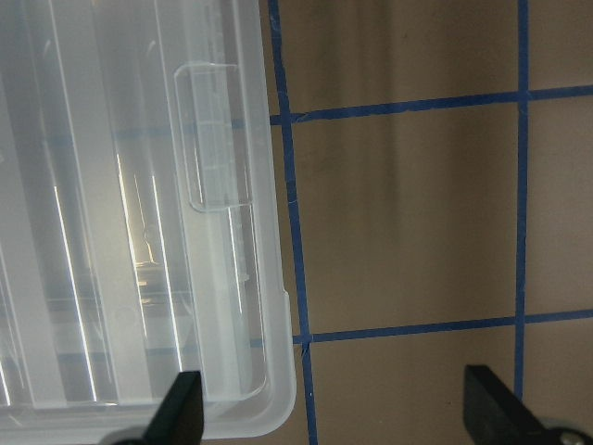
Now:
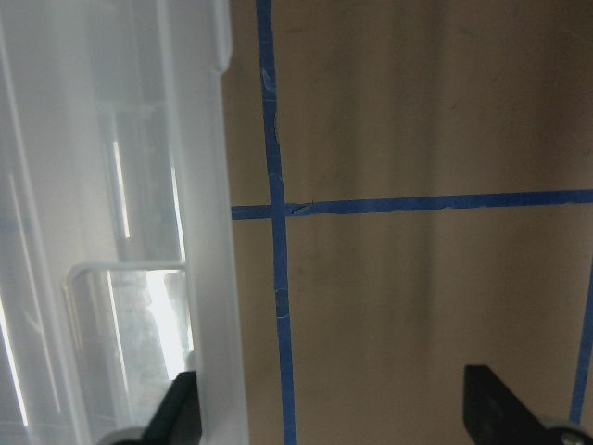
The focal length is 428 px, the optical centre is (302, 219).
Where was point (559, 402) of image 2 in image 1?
[506, 263]
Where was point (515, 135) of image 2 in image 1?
[451, 54]
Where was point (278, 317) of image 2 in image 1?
[289, 202]
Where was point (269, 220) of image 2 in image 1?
[279, 126]
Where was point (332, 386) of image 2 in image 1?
[331, 256]
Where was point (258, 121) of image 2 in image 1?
[269, 53]
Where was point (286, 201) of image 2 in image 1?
[291, 111]
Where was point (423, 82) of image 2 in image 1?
[383, 20]
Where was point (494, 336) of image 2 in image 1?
[450, 209]
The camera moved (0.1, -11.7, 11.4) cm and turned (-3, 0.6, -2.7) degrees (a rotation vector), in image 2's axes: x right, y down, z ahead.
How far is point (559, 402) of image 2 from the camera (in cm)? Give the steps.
Match in image 1: (506, 263)
Lens distortion: small
Corrected for the turn = (506, 263) rotated by (3, -0.6, 2.7) degrees = (498, 250)
Parallax in y = 250 − 402 = -152 px
Pixels from centre = 250 − 219 = 31 px
Depth = (focal length × move down − pixels from centre × move ahead) / parallax = (428 × (-11.7) − 31 × 11.4) / (-152) = (-5007.6 − 353.4) / (-152) = -5361 / (-152) = 35.3 cm
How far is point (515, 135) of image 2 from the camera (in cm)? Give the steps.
Match in image 1: (451, 54)
Lens distortion: small
Corrected for the turn = (451, 54) rotated by (3, -0.6, 2.7) degrees = (457, 36)
Parallax in y = 36 − 135 = -99 px
Pixels from centre = 36 − 219 = -183 px
Depth = (focal length × move down − pixels from centre × move ahead) / parallax = (428 × (-11.7) − (-183) × 11.4) / (-99) = (-5007.6 − (-2086.2)) / (-99) = -2921.4 / (-99) = 29.5 cm
